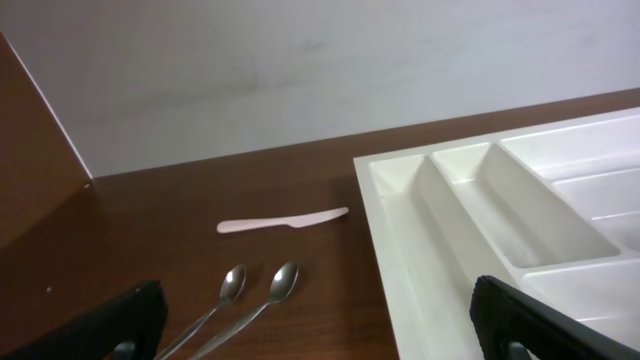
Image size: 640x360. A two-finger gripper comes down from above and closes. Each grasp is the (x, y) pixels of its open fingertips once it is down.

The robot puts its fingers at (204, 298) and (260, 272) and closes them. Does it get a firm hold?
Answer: No

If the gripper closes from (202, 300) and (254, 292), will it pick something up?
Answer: No

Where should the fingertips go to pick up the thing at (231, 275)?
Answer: [[218, 278], [253, 283]]

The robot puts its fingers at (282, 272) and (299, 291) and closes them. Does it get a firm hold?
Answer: Yes

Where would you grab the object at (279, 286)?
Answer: [[265, 273], [308, 295]]

